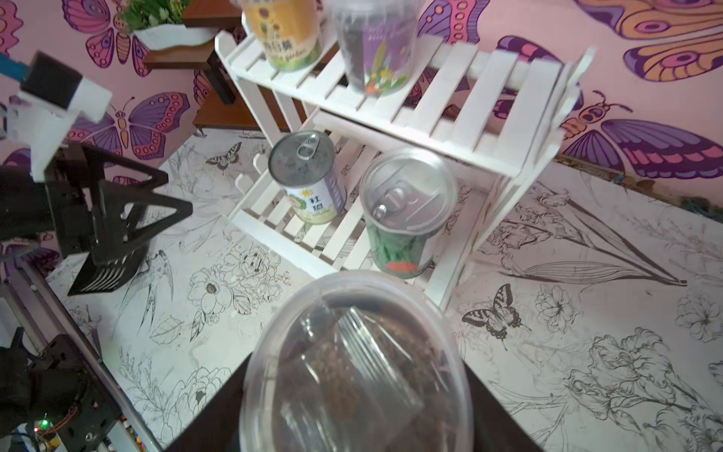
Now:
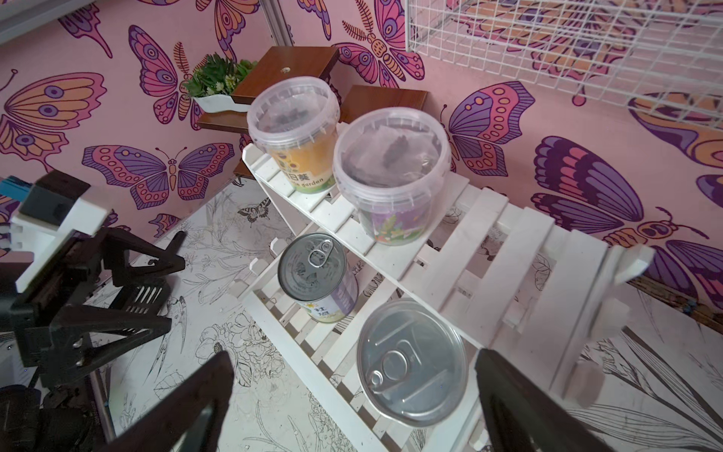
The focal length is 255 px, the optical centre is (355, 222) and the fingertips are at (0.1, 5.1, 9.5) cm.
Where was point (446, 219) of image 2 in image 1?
[425, 73]
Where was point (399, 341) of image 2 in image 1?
[395, 181]
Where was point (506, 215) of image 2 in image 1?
[477, 60]
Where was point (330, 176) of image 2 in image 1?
[313, 45]
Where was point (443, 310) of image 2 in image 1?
[433, 133]
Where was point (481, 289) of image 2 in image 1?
[463, 111]
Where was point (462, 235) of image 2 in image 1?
[442, 79]
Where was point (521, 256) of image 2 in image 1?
[493, 83]
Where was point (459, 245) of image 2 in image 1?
[440, 86]
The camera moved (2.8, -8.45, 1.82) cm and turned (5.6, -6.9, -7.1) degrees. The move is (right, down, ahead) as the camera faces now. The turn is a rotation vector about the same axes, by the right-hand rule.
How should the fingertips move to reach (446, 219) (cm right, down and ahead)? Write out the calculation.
Match in image 1: (425, 73)
Lens distortion: small, but non-square pixels can throw off triangulation
Depth by eye ≈ 20.7 cm
Right of the camera = (x - centre x) · depth / focal length = (446 - 355) · 20.7 / 255 = 7.4 cm
Down from the camera = (y - centre y) · depth / focal length = (219 - 222) · 20.7 / 255 = -0.2 cm
Offset = (right, down, depth) - fingertips = (7.4, -0.2, 20.7) - (0.1, 5.1, 9.5) = (7.3, -5.3, 11.2) cm
Is that point where the fingertips would close? no
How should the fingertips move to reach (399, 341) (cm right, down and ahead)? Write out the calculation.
Match in image 1: (395, 181)
Lens distortion: small, but non-square pixels can throw off triangulation
Depth by eye ≈ 18.2 cm
Right of the camera ≈ 3.2 cm
Down from the camera ≈ 8.0 cm
Offset = (right, down, depth) - fingertips = (3.2, 8.0, 18.2) - (0.1, 5.1, 9.5) = (3.1, 2.9, 8.7) cm
Is that point where the fingertips would close? no
